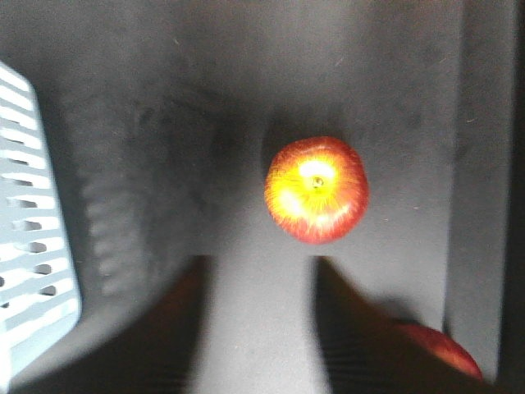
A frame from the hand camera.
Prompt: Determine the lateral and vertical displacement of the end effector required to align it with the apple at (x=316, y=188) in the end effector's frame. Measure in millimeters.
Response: Shift 38 millimetres to the right and 25 millimetres down.

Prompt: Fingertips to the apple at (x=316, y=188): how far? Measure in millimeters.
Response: Around 149 millimetres, I'd say.

